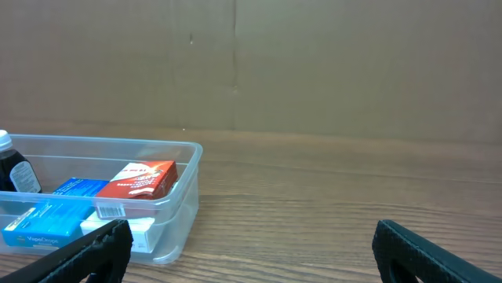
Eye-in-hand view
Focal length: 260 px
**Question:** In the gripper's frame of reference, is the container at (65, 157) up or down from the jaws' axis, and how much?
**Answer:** Move the gripper 11.2 centimetres down.

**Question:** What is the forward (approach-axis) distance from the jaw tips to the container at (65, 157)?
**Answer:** The container at (65, 157): 26.4 centimetres.

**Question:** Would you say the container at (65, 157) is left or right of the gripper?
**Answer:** left

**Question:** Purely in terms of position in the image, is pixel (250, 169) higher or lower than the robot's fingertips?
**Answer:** In the image, pixel (250, 169) appears higher than the robot's fingertips.

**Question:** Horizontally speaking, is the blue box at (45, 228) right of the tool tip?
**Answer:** No.

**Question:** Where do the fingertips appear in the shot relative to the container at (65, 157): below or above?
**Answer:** In the shot, the fingertips are below the container at (65, 157).

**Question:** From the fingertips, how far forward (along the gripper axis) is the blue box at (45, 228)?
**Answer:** 14.9 centimetres along the approach axis.

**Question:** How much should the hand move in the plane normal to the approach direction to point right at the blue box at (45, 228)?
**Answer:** Shift 23.5 centimetres left and 14.2 centimetres down.

